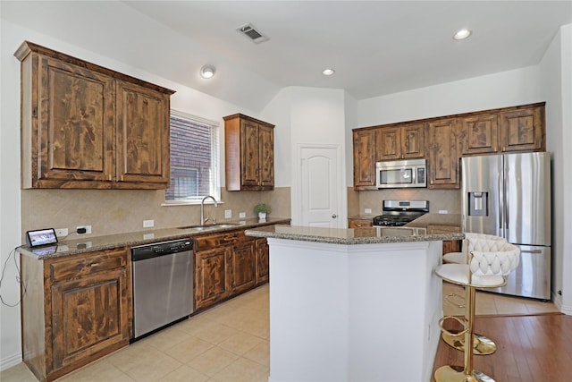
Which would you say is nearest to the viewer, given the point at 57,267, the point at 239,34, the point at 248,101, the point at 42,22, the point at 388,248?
the point at 388,248

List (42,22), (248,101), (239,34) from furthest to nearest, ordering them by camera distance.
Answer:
(248,101) → (239,34) → (42,22)

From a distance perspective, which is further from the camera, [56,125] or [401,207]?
[401,207]

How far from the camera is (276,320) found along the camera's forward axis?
6.50 ft

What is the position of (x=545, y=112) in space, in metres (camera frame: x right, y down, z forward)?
(3.48, -1.06, 3.85)

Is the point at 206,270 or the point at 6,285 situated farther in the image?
the point at 206,270

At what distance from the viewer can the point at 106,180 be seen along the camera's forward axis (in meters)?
2.75

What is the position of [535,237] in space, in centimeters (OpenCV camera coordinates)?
(311, 58, 357)

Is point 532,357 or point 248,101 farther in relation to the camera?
point 248,101

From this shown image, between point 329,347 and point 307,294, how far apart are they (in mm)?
346

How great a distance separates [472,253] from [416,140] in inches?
133

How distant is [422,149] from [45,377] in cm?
522

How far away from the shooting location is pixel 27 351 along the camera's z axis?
2354 millimetres

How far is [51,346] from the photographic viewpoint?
2.10 meters

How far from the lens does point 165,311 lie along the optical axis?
2.90m

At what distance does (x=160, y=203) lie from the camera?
11.8 feet

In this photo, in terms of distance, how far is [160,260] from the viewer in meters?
2.83

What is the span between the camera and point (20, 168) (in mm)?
2432

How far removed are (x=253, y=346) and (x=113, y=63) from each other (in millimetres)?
3253

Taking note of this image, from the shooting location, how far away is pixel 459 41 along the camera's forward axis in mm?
3508

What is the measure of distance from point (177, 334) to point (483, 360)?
2.71 meters

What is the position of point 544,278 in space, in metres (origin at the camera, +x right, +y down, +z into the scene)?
(3.19, 1.08, 3.54)

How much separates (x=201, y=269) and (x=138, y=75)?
7.76ft
